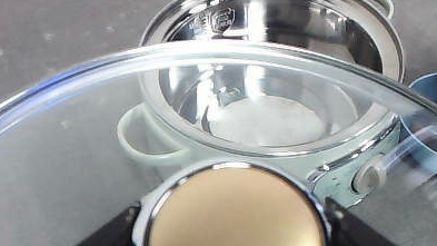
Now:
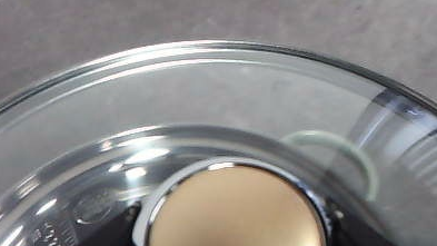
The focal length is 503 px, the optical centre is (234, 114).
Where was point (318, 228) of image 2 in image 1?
moved
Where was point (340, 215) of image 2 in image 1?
on the gripper
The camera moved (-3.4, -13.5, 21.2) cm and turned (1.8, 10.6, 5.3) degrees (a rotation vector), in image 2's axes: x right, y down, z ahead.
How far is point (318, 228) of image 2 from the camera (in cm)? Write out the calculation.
Same point in image 1: it moved, so can't triangulate
Estimated depth: about 10.8 cm
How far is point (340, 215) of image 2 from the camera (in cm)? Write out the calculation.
Same point in image 1: it moves with the camera, so can't triangulate
Estimated depth: about 11.9 cm
